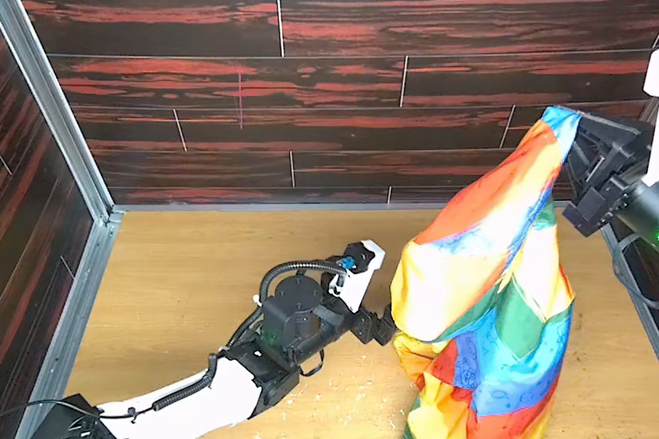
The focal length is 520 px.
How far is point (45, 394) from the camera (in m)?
0.98
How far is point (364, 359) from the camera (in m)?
0.98
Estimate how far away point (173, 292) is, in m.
1.09
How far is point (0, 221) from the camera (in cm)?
88.3
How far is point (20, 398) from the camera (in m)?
0.95
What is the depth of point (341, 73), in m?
0.97
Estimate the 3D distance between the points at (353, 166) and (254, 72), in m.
0.31
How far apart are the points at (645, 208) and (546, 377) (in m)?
0.33
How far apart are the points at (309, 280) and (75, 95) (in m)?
0.70
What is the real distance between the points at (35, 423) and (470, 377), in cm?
77.7
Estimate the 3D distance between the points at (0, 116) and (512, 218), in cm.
86.7
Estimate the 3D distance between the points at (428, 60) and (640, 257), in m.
0.63
